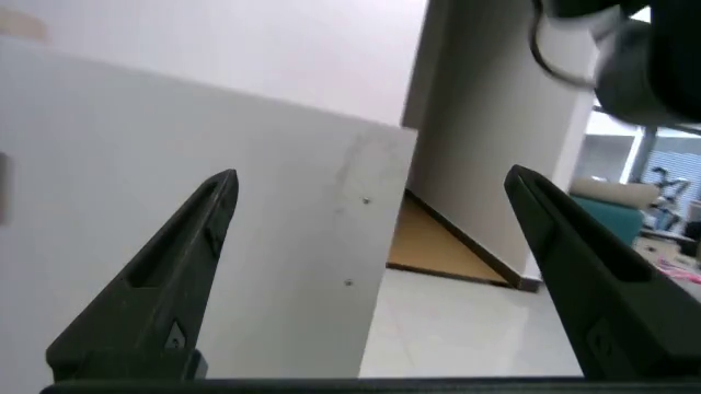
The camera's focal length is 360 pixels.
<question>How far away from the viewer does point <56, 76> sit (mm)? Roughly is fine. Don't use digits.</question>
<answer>two hundred eighty-three millimetres</answer>
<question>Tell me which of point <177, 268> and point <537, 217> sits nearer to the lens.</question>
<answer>point <177, 268></answer>
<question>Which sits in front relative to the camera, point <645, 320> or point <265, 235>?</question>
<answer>point <645, 320></answer>
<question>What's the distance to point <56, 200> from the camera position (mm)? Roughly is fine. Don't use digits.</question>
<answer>two hundred ninety-eight millimetres</answer>
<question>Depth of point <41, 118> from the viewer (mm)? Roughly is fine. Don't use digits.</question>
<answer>two hundred eighty-five millimetres</answer>
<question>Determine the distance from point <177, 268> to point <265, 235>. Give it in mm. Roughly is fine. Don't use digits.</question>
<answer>two hundred sixty-six millimetres</answer>
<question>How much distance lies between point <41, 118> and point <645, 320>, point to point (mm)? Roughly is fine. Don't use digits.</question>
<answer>three hundred eighty-seven millimetres</answer>
